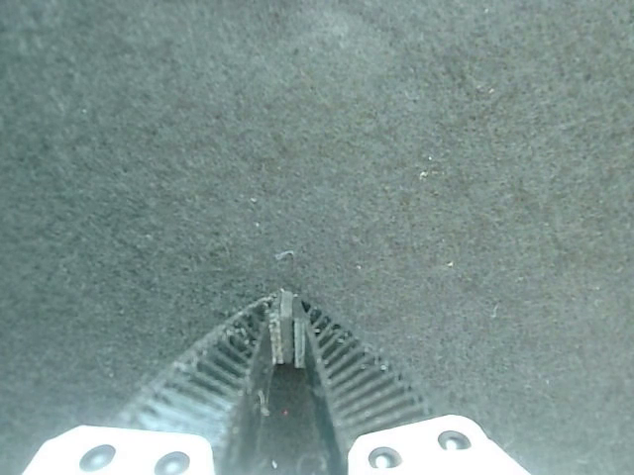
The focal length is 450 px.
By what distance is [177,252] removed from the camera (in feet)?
0.415

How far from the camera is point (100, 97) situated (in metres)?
0.121

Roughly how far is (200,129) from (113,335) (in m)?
0.064

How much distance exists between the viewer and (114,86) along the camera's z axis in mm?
121

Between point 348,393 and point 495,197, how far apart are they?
0.240ft

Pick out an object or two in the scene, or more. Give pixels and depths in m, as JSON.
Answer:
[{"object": "counter", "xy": [416, 148], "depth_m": 0.126}]

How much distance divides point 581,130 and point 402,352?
0.081m

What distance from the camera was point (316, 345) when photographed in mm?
104

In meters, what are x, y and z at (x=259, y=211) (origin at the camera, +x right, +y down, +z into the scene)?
(-0.015, -0.006, 0.128)

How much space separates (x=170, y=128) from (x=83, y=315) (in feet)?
0.191

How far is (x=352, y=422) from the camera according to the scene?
8.2cm

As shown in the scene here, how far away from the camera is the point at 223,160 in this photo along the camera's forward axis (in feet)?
0.412

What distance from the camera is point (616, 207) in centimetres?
13.0

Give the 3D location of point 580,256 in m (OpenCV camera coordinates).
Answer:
(0.077, 0.007, 0.131)

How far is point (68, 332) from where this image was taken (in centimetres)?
12.8
